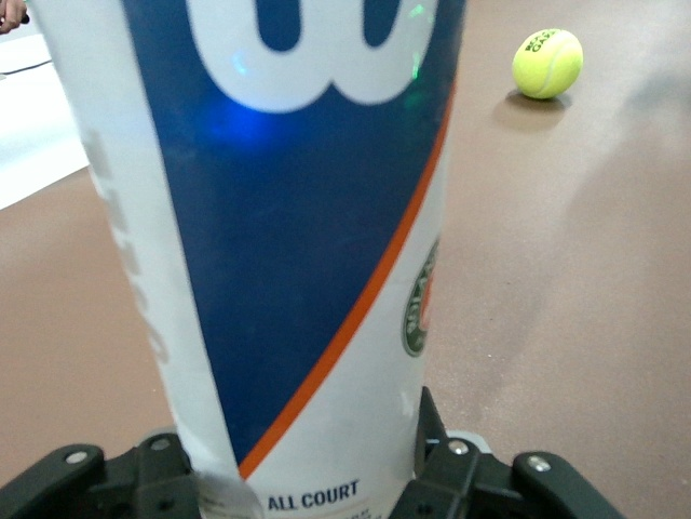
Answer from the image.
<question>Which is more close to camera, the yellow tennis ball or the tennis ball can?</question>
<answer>the tennis ball can</answer>
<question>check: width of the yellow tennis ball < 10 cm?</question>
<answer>yes</answer>
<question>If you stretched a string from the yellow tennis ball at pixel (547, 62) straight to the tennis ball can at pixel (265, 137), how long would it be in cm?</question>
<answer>44.9 cm</answer>
